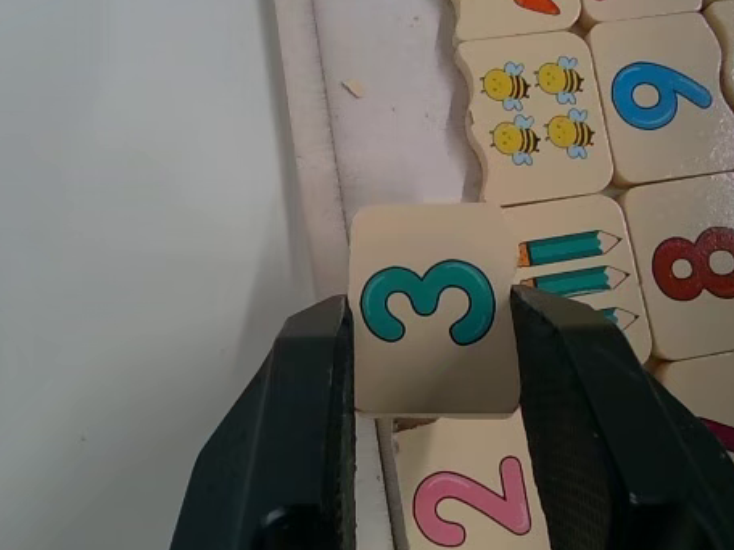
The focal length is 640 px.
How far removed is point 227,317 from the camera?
0.129 meters

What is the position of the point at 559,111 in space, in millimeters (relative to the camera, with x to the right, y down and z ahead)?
(40, -34, 130)

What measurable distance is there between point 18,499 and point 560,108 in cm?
13.2

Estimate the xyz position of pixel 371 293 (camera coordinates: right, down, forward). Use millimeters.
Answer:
(1, 3, 99)

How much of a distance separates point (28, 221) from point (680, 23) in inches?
5.64

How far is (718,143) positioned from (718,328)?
0.039 metres

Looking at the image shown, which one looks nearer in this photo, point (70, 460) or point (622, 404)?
point (622, 404)

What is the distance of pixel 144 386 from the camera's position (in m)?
0.127

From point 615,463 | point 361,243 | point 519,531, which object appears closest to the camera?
point 615,463

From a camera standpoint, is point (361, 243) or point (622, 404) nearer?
point (622, 404)

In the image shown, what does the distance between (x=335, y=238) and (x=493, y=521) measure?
0.062m

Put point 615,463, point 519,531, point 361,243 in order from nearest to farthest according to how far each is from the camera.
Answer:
point 615,463
point 361,243
point 519,531

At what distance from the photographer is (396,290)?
98mm

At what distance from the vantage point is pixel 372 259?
0.330 feet

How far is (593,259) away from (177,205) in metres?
0.085

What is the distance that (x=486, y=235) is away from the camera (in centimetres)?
10.1

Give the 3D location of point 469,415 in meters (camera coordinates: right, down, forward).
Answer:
(0.015, 0.021, 0.096)

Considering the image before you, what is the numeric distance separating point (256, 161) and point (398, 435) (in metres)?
0.062

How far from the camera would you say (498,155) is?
0.423ft

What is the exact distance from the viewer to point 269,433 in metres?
0.069

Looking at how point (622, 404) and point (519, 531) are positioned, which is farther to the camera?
point (519, 531)

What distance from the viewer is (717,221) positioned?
12.9cm

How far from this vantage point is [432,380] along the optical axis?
0.311ft
